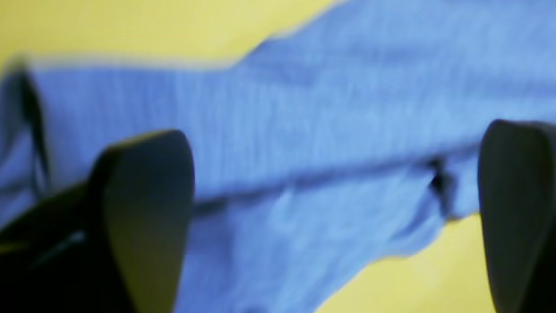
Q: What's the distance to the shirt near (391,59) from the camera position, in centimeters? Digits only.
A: 35.8
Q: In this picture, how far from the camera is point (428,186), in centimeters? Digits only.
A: 33.0
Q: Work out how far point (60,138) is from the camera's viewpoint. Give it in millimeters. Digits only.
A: 262
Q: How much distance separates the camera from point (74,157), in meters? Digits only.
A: 0.262
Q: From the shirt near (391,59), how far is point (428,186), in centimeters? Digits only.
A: 9.9
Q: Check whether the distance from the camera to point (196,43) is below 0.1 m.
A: No.
